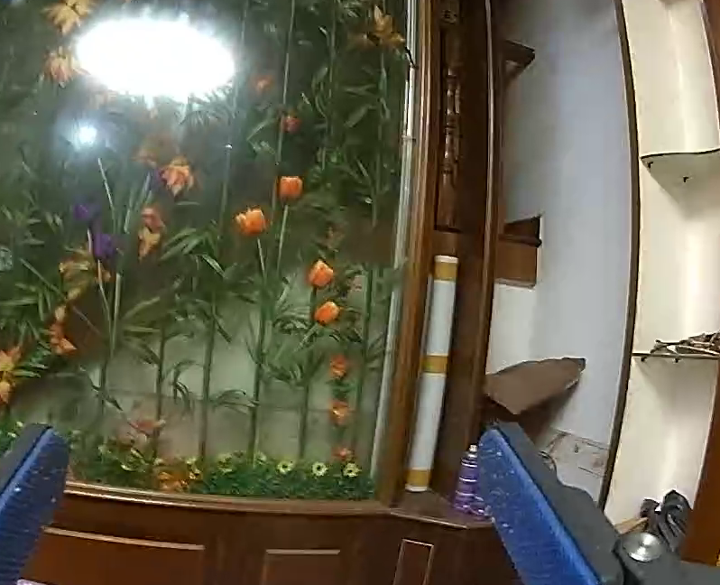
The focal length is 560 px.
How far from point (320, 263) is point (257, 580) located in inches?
39.29

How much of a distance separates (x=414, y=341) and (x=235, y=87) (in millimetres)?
954

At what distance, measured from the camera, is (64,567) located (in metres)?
1.321

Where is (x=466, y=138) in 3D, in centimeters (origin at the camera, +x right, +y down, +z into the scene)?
(38.8, -54.0, 190.7)

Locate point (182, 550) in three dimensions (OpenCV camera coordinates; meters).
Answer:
(-0.493, 0.761, 1.441)

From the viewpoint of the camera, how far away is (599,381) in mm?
1706

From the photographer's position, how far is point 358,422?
172.7cm

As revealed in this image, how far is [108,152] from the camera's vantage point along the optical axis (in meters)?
1.458

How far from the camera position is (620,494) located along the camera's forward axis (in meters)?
1.256

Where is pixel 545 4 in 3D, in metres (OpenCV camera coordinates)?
(0.832, -1.193, 2.045)

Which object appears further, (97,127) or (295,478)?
(295,478)

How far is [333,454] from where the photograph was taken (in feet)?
5.543

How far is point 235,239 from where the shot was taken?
1599 millimetres

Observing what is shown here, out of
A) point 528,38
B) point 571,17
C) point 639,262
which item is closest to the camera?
point 639,262

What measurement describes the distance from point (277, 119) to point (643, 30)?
3.705 feet

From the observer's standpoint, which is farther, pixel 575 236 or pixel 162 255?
pixel 575 236

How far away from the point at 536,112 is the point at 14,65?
6.380 ft

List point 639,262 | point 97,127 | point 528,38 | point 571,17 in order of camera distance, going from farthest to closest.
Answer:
point 528,38 > point 571,17 > point 97,127 > point 639,262

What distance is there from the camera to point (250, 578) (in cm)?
150.6

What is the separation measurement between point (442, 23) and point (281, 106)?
2.506 ft

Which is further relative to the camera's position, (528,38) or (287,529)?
(528,38)

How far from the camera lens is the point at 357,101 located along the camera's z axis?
1.712 metres

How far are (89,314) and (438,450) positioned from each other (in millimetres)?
1206
